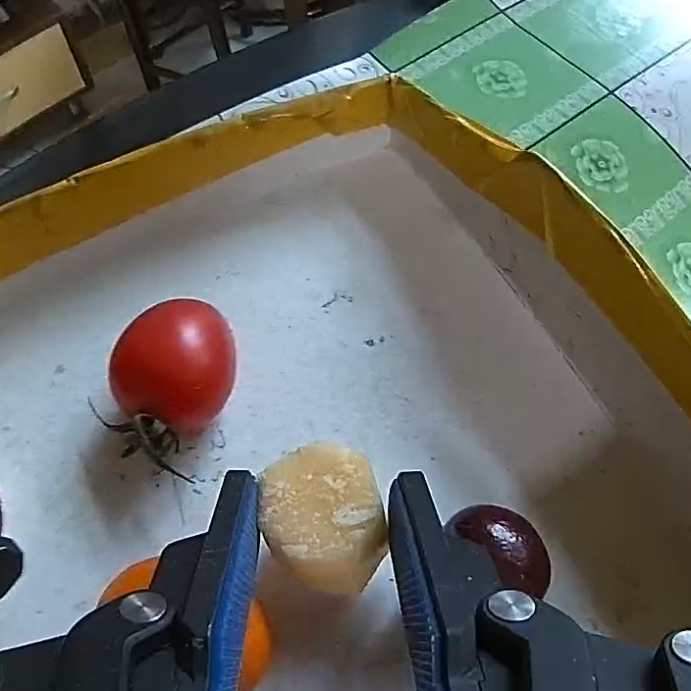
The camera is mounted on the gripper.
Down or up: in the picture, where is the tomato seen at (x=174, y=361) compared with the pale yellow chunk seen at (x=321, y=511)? up
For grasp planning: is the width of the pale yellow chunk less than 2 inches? yes
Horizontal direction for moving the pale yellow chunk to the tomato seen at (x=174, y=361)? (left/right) left
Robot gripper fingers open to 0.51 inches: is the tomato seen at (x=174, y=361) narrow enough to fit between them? no
